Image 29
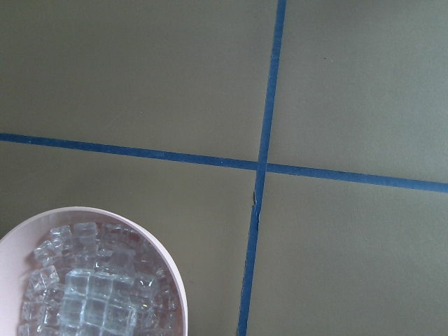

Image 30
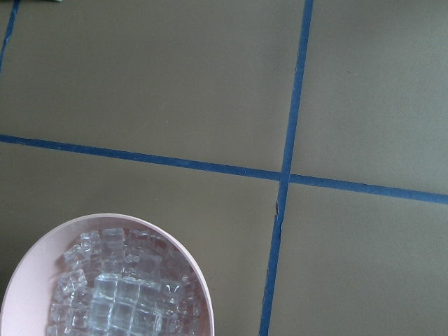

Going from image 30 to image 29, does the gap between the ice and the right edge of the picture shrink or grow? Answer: Grow.
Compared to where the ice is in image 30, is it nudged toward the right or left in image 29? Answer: Left.
